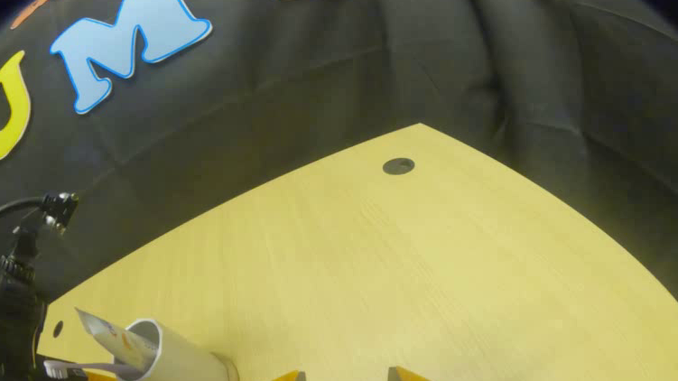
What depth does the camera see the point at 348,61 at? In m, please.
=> 0.559
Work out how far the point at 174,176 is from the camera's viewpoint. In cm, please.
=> 55.4
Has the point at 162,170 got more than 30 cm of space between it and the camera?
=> Yes
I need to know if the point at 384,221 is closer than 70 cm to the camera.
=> Yes
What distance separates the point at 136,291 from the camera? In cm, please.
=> 40.7
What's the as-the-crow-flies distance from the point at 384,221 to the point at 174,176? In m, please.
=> 0.457
